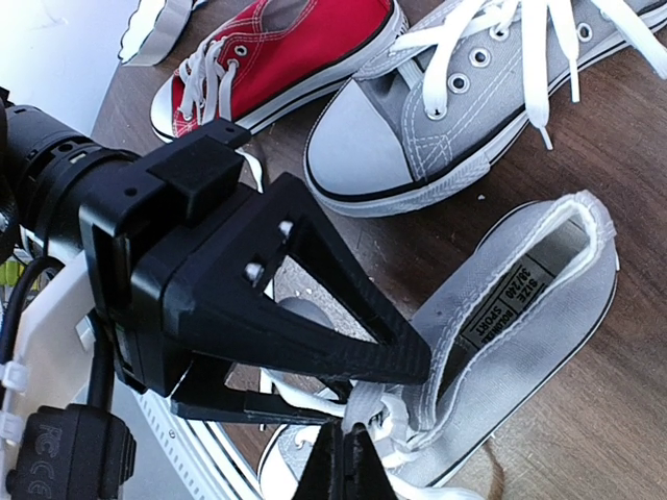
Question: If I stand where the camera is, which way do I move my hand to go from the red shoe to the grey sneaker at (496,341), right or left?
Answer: right

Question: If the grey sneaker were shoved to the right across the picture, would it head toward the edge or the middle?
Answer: the edge

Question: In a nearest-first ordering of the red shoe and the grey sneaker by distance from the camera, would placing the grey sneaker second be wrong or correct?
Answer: wrong

